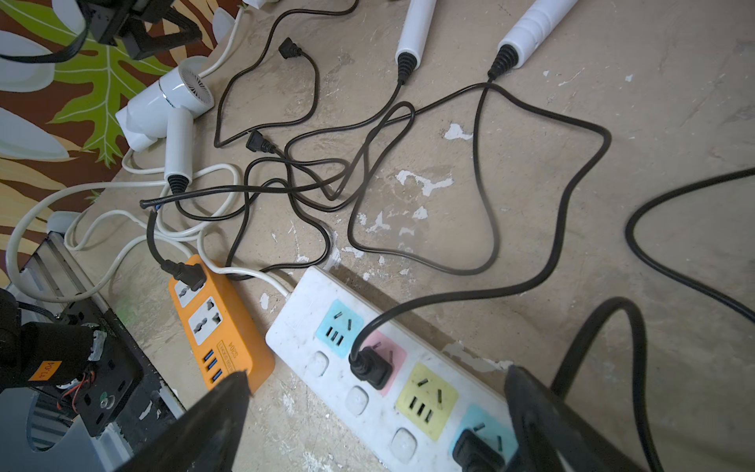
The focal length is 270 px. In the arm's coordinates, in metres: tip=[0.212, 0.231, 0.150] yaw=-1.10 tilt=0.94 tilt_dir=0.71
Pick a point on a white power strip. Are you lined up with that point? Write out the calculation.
White power strip: pixel (311, 294)
Going straight down, the gripper lands at: (424, 378)
Gap right in the image ≈ -0.098 m
Gap up in the image ≈ 0.063 m
Image right, in the arm's axes = (cos(yaw), sin(yaw)) = (cos(-1.10), sin(-1.10)) = (0.454, -0.891)
Image up, in the arm's axes = (-sin(yaw), cos(yaw)) = (0.891, 0.454)
Move = gap right × image right + gap up × image up = -0.098 × (0.454, -0.891) + 0.063 × (0.891, 0.454) = (0.012, 0.116) m
New position = tip + move = (0.212, 0.231) + (0.012, 0.116) = (0.224, 0.347) m
Length of the move = √(0.012² + 0.116²) = 0.117 m
Lined up (within 0.02 m)? 0.117 ≥ 0.02, so no
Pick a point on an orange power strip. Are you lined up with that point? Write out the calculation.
Orange power strip: pixel (236, 327)
Going straight down, the gripper lands at: (424, 378)
Gap right in the image ≈ -0.178 m
Gap up in the image ≈ 0.038 m
Image right, in the arm's axes = (cos(yaw), sin(yaw)) = (cos(-1.10), sin(-1.10)) = (0.454, -0.891)
Image up, in the arm's axes = (-sin(yaw), cos(yaw)) = (0.891, 0.454)
Move = gap right × image right + gap up × image up = -0.178 × (0.454, -0.891) + 0.038 × (0.891, 0.454) = (-0.047, 0.176) m
New position = tip + move = (0.212, 0.231) + (-0.047, 0.176) = (0.165, 0.407) m
Length of the move = √((-0.047)² + 0.176²) = 0.182 m
Lined up (within 0.02 m)? 0.182 ≥ 0.02, so no
